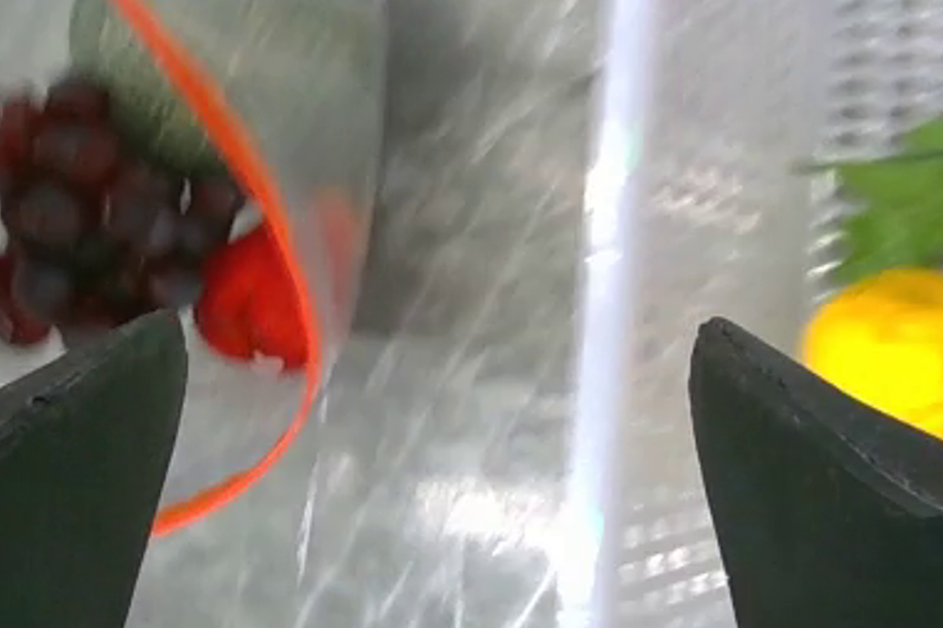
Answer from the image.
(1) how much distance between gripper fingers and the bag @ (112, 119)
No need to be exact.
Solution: I'd put it at 21 centimetres.
